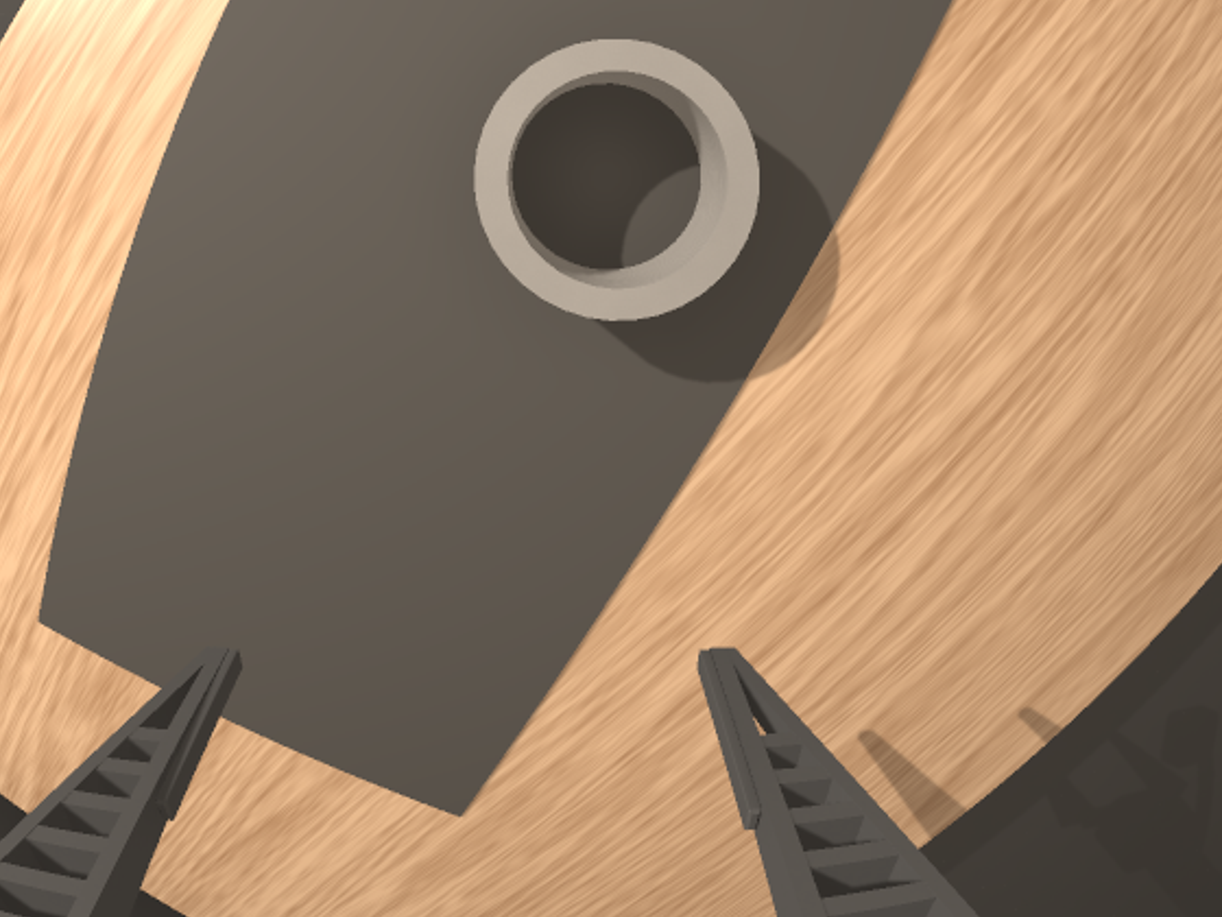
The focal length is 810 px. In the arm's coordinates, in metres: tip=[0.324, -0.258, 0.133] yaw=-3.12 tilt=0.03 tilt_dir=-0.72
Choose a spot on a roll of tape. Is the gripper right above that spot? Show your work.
Roll of tape: pixel (712, 210)
Spot straight below the gripper: (509, 350)
Gap right in the picture ≈ 0.076 m
Gap up in the picture ≈ 0.061 m
Picture right, in the arm's axes = (cos(yaw), sin(yaw)) = (cos(-3.12), sin(-3.12)) = (-1.000, -0.022)
Picture up, in the arm's axes = (-sin(yaw), cos(yaw)) = (0.022, -1.000)
Move = gap right × picture right + gap up × picture up = 0.076 × (-1.000, -0.022) + 0.061 × (0.022, -1.000) = (-0.075, -0.063) m
Target = tip + move = (0.324, -0.258) + (-0.075, -0.063) = (0.249, -0.321) m
Length of the move = √((-0.075)² + (-0.063)²) = 0.098 m
Lined up (within 0.02 m)? 0.098 ≥ 0.02, so no
